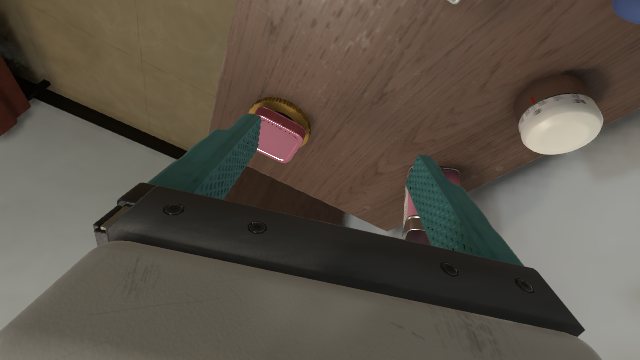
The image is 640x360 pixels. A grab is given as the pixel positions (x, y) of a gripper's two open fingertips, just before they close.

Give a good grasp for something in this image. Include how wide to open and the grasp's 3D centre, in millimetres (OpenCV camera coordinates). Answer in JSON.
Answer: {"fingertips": [[506, 132], [610, 95]], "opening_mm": 84, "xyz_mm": [239, -66, 283]}

